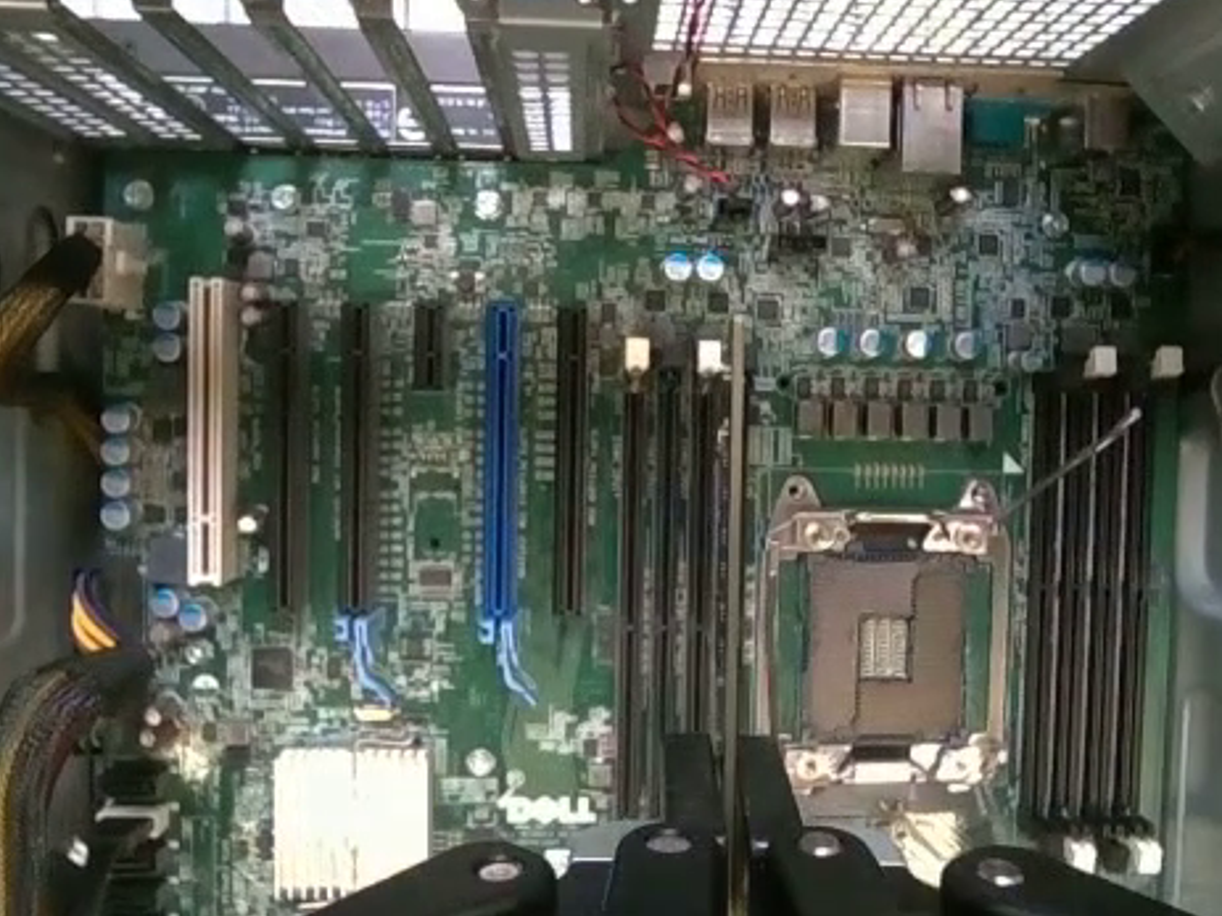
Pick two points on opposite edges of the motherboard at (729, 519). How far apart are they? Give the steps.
True size ≈ 31.9 cm
Edges: (105, 560), (1169, 491)
Size in pixels = sqrt((1169 - 105)^2 + (560 - 491)^2) = 1066 px
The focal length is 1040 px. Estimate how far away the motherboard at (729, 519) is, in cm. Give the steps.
Depth = focal length * true size / size in pixels = 1040 * 31.9 / 1066 = 31.1 cm
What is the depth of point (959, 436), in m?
0.310
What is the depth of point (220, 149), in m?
0.296
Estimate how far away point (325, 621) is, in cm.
30.6
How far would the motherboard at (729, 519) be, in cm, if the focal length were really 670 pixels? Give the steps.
Depth = focal length * true size / size in pixels = 670 * 31.9 / 1066 = 20.0 cm
